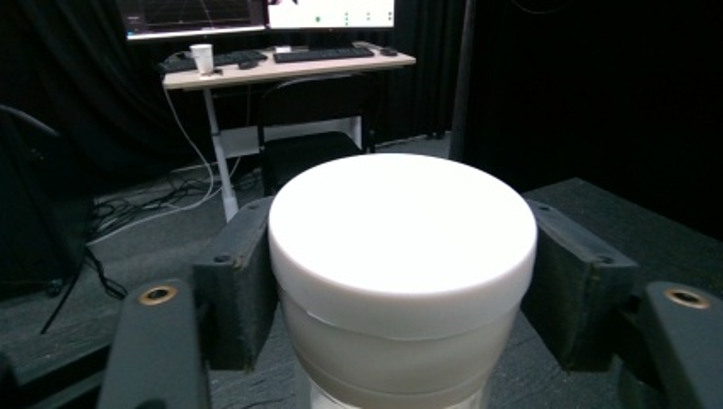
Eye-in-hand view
How far are the spot at pixel (69, 34) and the jar at (401, 247) from each other?
2.13 metres

How far away from the viewer does the jar at (401, 247) sit?
0.06 metres

Tell me the distance from the viewpoint to the spot at pixel (399, 116).
2.55 metres

